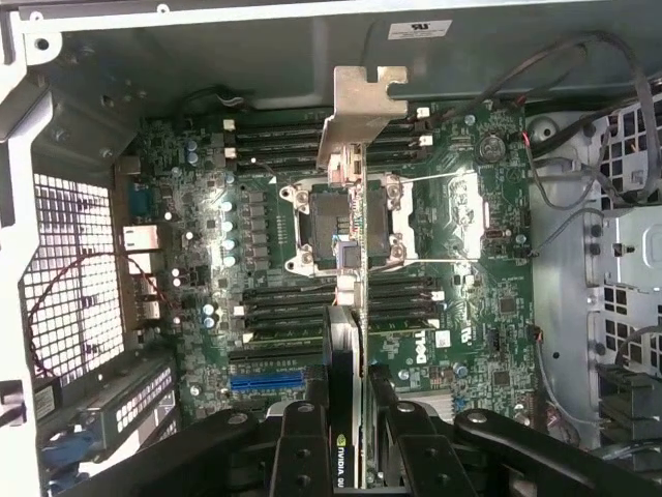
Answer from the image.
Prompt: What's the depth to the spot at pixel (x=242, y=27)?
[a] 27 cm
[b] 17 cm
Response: [b] 17 cm

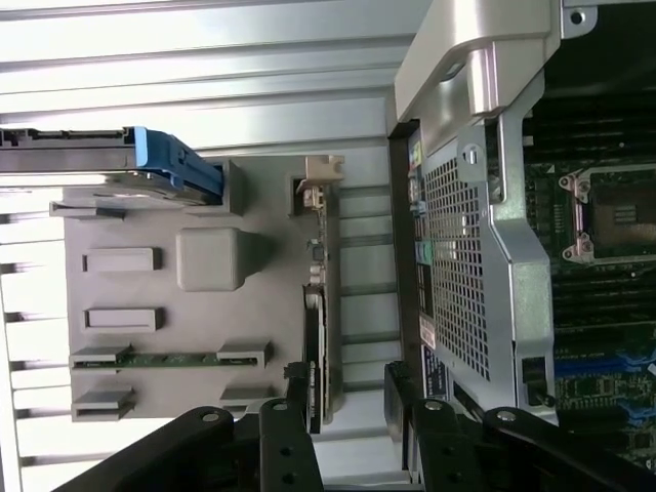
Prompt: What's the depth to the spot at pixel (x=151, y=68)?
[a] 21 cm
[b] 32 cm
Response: [b] 32 cm

